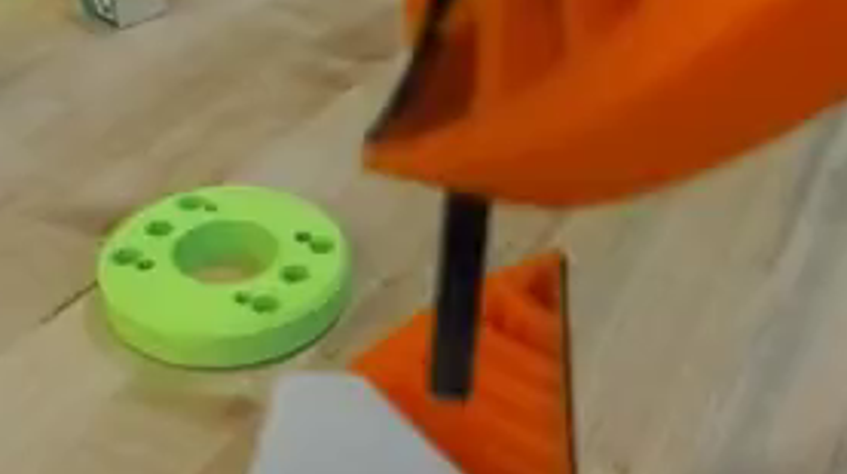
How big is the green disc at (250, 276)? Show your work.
Actual span ~ 8.5 cm
Edges: (99, 276), (347, 276)
Span in pixels = 347 - 99 = 248 px
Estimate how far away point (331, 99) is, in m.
0.538
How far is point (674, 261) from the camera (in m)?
0.467
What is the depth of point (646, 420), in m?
0.392
